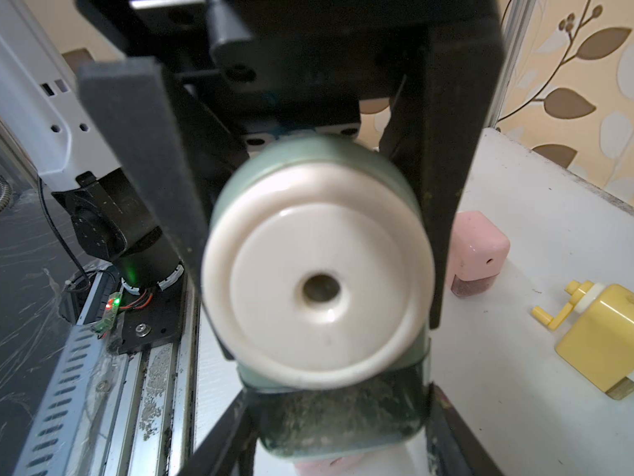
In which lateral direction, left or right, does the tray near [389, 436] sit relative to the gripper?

Right, I think.

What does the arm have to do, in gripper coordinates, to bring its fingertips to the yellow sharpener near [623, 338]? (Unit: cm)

The gripper should go 24.1 cm to the right, 8.7 cm down and 12.2 cm forward.

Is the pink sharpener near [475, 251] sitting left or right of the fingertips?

The pink sharpener near [475, 251]? right.

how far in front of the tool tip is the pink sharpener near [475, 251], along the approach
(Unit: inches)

Something like 8.3 in.

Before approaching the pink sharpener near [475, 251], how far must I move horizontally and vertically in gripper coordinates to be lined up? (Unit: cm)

To line the gripper up with the pink sharpener near [475, 251] in its own frame, it should move 14.4 cm to the right and 5.4 cm down.

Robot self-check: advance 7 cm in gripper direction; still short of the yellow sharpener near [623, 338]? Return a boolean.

True

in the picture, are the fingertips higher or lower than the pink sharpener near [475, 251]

The fingertips are lower in the picture.

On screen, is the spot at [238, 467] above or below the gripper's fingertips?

The spot at [238, 467] appears below the gripper's fingertips in the photo.

